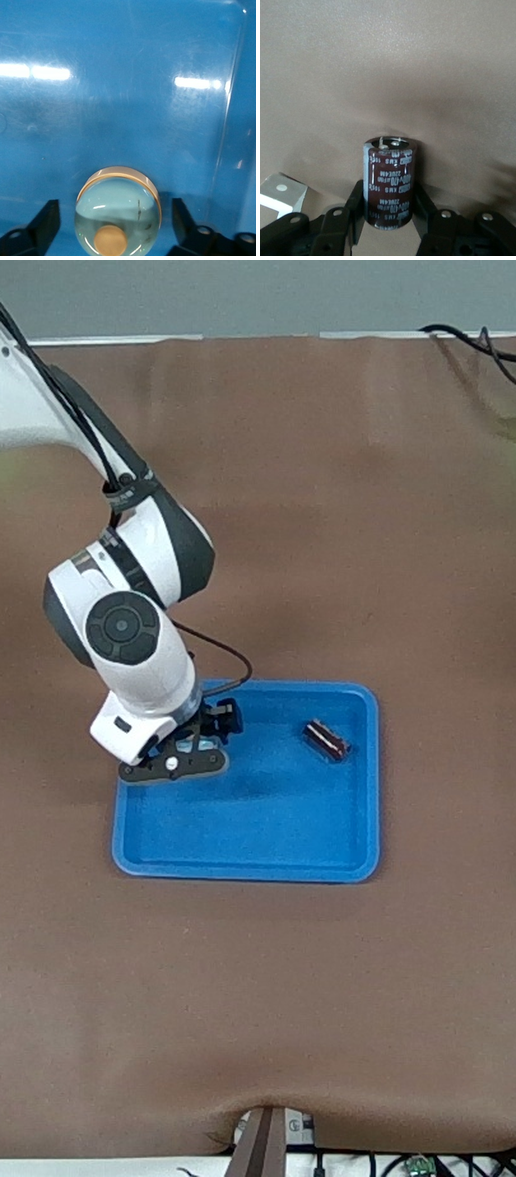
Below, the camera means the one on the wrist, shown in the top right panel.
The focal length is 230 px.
The true width of the maroon electrolytic capacitor @ 389,184 is 2.8 centimeters.
At full length, the maroon electrolytic capacitor @ 389,184 measures close to 5.2 centimeters.
The distance between the lens and the maroon electrolytic capacitor @ 389,184 is 12.4 centimeters.
